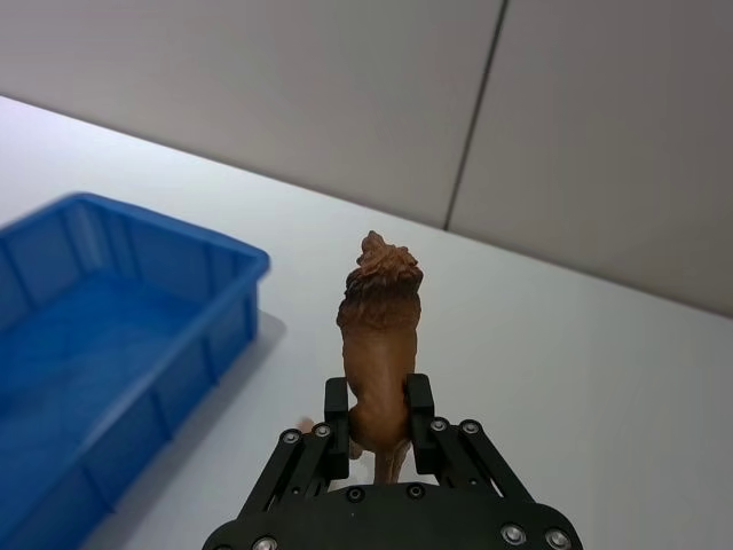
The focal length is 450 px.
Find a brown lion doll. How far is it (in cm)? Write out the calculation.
Location: (379, 309)
Edge pixels: (342, 354), (414, 360)
Span in the image = √((414 - 342)² + (360 - 354)²) = 72 px
Actual span ≈ 2.7 cm
Distance = focal length · actual span / span in the image = 450 · 2.7 / 72 = 16.9 cm
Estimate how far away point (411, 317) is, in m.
0.169
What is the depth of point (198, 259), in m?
0.341
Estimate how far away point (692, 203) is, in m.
0.403
